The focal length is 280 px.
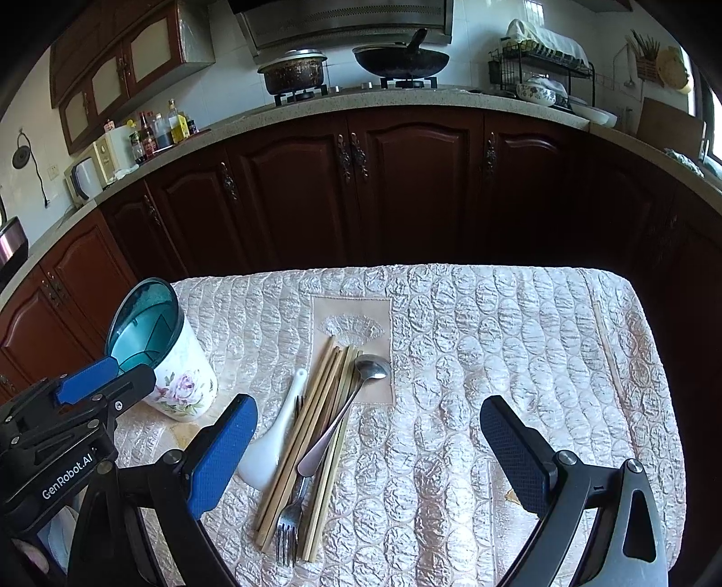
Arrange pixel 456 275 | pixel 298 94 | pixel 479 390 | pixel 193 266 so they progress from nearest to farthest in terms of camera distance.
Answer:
pixel 479 390 → pixel 456 275 → pixel 298 94 → pixel 193 266

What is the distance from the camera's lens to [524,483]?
0.066 meters

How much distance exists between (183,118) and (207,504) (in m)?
1.470

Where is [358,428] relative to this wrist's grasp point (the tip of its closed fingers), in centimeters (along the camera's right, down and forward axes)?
(-0.5, 7.1, 13.8)

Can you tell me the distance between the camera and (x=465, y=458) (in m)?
0.229

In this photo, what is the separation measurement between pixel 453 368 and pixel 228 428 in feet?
0.853

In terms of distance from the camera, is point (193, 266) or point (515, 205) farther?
point (193, 266)

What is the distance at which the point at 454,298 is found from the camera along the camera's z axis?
0.325 meters

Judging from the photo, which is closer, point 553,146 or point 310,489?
point 310,489

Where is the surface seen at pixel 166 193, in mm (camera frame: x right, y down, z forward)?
(-739, -484, 778)

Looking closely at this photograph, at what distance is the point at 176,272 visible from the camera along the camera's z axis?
1.056 meters

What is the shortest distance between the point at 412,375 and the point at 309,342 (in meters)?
0.132

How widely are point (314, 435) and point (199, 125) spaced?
1608 millimetres

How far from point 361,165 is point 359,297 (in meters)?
0.591

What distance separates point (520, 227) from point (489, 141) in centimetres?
32.9

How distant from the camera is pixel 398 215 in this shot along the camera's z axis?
2.808ft

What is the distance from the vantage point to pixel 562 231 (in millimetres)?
805

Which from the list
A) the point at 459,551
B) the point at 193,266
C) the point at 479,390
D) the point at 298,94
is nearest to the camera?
the point at 459,551

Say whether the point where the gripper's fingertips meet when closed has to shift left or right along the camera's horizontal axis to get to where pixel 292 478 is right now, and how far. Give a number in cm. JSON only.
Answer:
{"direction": "left", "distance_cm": 6.8}

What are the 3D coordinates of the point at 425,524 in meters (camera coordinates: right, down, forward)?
(0.054, 0.175, 0.190)

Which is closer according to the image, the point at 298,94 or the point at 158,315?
the point at 158,315

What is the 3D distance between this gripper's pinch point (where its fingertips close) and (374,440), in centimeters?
15.0

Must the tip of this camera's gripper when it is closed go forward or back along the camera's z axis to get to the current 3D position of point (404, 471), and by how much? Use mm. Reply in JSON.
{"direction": "forward", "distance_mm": 103}

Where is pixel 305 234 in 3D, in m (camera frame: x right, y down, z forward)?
(-0.201, -0.306, 0.928)

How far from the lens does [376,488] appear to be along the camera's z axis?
0.729 feet

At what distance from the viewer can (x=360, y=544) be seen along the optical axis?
7.28 inches

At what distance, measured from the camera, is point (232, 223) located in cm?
89.3
